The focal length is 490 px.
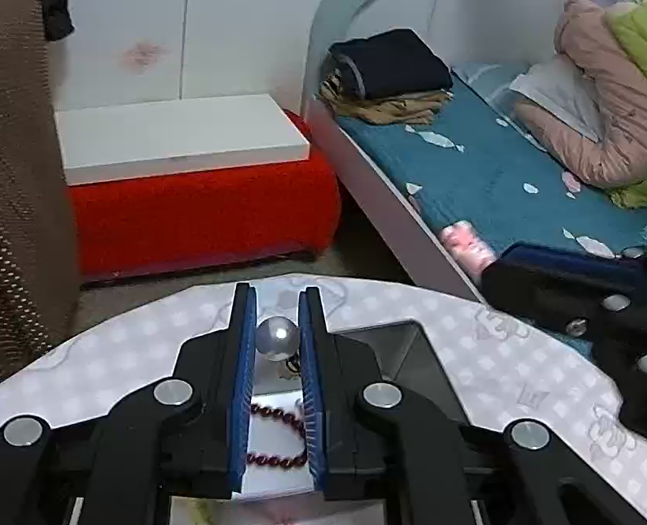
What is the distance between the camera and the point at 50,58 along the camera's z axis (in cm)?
101.9

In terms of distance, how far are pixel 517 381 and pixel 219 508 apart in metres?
0.25

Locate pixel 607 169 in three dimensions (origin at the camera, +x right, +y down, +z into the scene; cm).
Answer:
(75.7, -20.9, 110.7)

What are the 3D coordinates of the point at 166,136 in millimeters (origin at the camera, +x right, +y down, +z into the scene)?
(-380, -299, 1099)

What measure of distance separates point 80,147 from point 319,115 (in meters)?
0.67

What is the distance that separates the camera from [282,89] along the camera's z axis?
1.38m

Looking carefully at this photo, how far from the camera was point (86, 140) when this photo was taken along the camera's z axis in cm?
103.4

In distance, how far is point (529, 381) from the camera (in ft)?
1.18

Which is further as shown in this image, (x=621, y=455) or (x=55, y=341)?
(x=55, y=341)

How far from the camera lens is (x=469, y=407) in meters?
0.34

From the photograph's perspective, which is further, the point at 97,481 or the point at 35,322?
the point at 35,322

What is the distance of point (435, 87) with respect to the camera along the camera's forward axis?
4.073 ft

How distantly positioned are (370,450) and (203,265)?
1213 mm

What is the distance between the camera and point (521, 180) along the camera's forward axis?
1.15 m

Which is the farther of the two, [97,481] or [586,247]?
[586,247]

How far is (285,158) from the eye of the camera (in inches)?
45.77

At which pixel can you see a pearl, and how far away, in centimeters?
[278,337], 12.8 centimeters

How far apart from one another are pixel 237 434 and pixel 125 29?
1255mm
